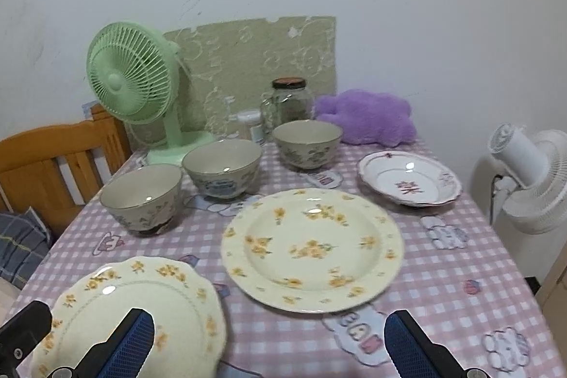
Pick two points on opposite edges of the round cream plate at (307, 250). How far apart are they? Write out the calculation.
Real size ≈ 19.7 cm
Edge pixels: (221, 250), (403, 250)
Size in the image = 403 − 221 = 182 px
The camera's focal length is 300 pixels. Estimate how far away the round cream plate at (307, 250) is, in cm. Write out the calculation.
Distance = focal length × real size ÷ size in the image = 300 × 19.7 ÷ 182 = 32.5 cm
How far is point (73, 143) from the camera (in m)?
0.70
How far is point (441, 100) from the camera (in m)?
0.60
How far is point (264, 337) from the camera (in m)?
0.27
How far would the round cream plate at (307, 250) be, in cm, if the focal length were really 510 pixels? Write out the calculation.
Distance = focal length × real size ÷ size in the image = 510 × 19.7 ÷ 182 = 55.2 cm
